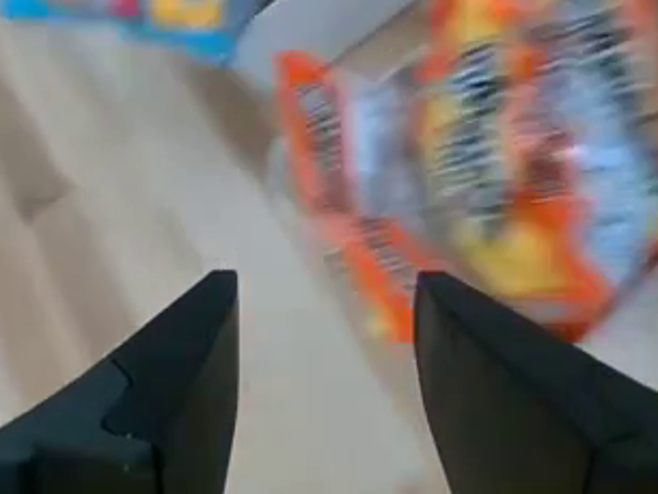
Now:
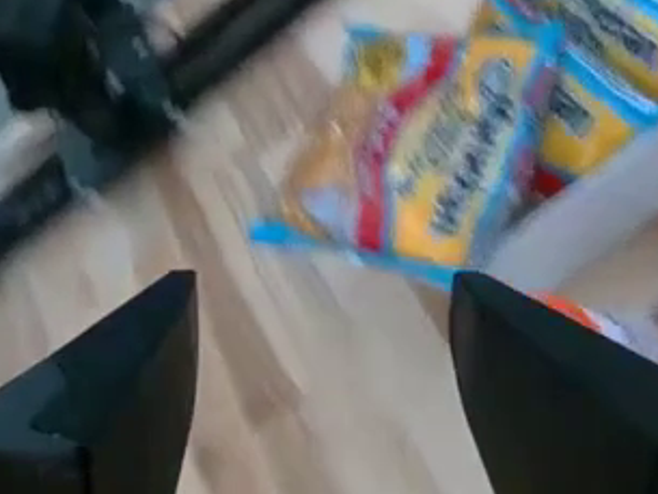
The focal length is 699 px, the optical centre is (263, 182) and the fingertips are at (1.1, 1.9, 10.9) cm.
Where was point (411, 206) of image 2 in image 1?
out of view
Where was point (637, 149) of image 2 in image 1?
out of view
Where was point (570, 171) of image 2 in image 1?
out of view
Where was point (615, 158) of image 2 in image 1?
out of view
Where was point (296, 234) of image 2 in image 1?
[48, 4]
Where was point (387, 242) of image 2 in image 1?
[144, 10]
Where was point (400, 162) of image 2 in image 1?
out of view
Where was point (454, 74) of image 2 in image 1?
out of view
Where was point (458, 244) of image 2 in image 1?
[214, 7]
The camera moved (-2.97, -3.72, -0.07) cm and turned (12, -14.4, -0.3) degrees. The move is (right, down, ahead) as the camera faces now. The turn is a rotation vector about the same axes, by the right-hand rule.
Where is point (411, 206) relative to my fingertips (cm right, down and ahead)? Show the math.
Match in image 1: out of view, so can't triangulate
Estimated depth ≈ 31.6 cm
Right of the camera = (x − centre x) × depth / focal length = (411 − 263) × 31.6 / 699 = 6.7 cm
Down from the camera = (y − centre y) × depth / focal length = (206 − 182) × 31.6 / 699 = 1.1 cm
Offset = (right, down, depth) − fingertips = (6.7, 1.1, 31.6) − (1.1, 1.9, 10.9) = (5.6, -0.8, 20.7) cm
If I closed now, would that point be between the fingertips? no
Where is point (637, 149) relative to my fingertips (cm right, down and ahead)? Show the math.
Match in image 1: out of view, so can't triangulate
Estimated depth ≈ 29.7 cm
Right of the camera = (x − centre x) × depth / focal length = (637 − 263) × 29.7 / 699 = 15.9 cm
Down from the camera = (y − centre y) × depth / focal length = (149 − 182) × 29.7 / 699 = -1.4 cm
Offset = (right, down, depth) − fingertips = (15.9, -1.4, 29.7) − (1.1, 1.9, 10.9) = (14.8, -3.3, 18.8) cm
If I closed now, would that point be between the fingertips? no
